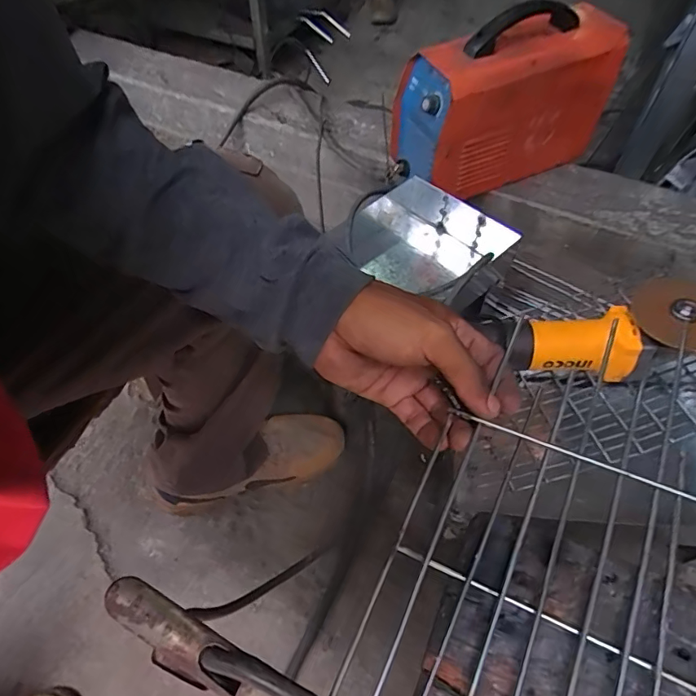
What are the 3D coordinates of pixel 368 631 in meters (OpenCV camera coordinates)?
(0.026, 0.366, 0.581)

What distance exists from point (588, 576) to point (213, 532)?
535 millimetres

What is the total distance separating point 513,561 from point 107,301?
0.31 meters

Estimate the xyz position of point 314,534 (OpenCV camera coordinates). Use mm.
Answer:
(-47, 263, 644)

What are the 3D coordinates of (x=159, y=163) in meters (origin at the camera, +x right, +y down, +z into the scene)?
(-0.118, -0.113, 0.304)

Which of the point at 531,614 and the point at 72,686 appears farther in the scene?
the point at 72,686

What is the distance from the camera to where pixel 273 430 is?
0.69 m

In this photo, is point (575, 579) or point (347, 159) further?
point (347, 159)

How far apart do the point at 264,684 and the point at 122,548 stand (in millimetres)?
533

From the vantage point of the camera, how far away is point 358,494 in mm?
656

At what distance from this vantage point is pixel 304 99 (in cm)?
106.4

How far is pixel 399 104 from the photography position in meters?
0.85

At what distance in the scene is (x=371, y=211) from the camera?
3.001 feet

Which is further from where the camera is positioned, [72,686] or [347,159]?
[347,159]

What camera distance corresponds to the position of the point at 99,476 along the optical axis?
0.71m

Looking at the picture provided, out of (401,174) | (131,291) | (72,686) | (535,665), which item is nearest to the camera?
(535,665)

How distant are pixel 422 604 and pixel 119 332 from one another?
489mm

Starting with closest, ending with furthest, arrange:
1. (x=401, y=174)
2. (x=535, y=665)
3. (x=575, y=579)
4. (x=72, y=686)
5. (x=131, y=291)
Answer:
(x=535, y=665)
(x=575, y=579)
(x=131, y=291)
(x=72, y=686)
(x=401, y=174)

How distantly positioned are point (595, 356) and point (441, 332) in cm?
34.1

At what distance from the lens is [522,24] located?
78.2cm

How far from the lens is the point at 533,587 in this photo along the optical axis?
0.25m

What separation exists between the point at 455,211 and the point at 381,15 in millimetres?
1682

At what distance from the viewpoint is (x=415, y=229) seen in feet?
2.89
